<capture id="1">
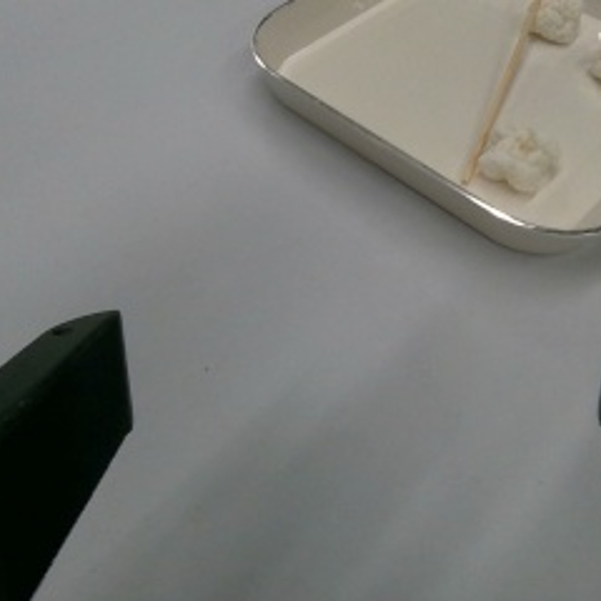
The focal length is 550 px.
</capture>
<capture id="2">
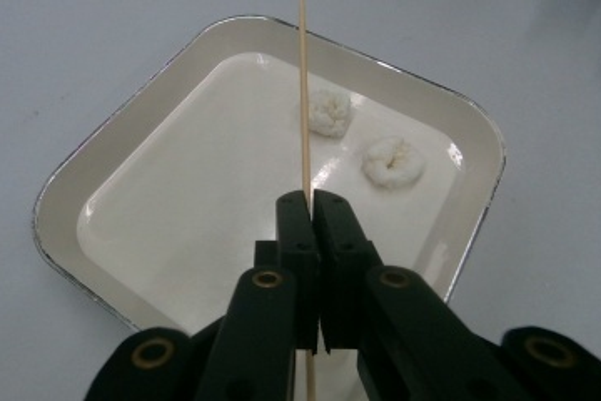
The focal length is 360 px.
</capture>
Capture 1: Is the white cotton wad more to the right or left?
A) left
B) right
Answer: B
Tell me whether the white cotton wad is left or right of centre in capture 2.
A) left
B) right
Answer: B
